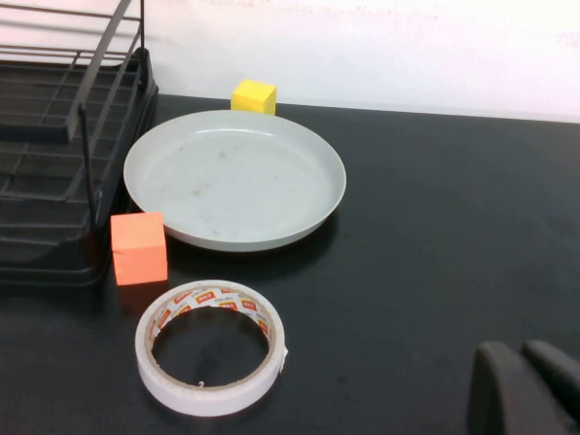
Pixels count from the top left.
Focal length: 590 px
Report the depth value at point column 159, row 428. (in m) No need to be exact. About 0.36 metres from the camera.
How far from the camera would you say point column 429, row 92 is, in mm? Looks like 736 millimetres.
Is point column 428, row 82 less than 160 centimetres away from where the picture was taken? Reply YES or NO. YES
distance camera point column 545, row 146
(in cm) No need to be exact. Maybe 69 centimetres.
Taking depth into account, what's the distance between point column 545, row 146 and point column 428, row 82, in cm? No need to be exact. About 15 centimetres.
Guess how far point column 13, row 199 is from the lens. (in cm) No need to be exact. Point column 13, row 199 sits about 48 centimetres away.
